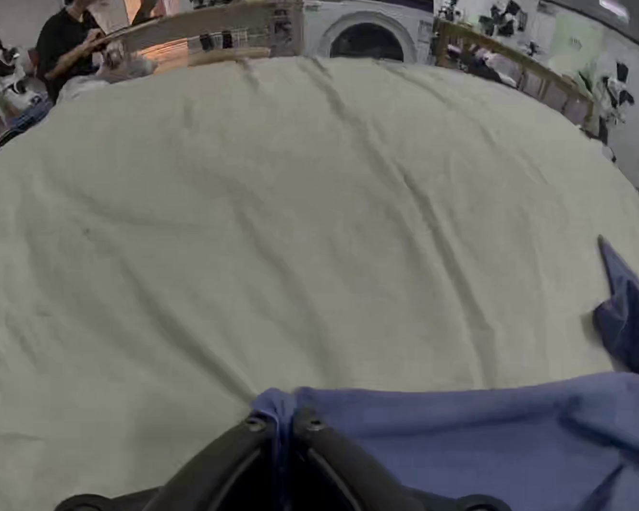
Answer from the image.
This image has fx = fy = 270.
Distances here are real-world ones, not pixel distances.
Question: From point (223, 470), how far is point (515, 208)?
Answer: 29.9 centimeters

Question: Which is the more distant of point (515, 208) and point (346, 295)?
Answer: point (515, 208)

Question: How far apart are point (346, 295) and point (401, 219) in real space, point to point?
Answer: 7.8 centimeters

